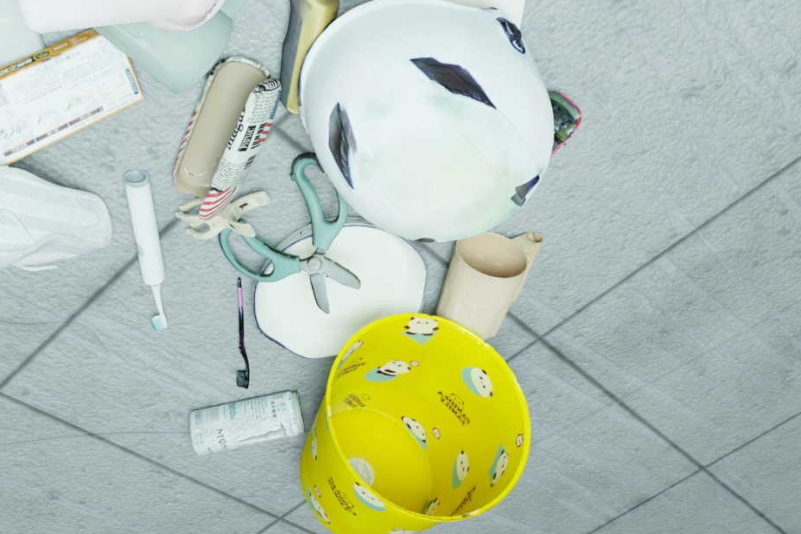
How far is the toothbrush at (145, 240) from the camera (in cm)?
88.1
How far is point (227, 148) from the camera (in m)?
0.735
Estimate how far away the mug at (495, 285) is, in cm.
94.7
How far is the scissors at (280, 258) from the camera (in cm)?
84.5
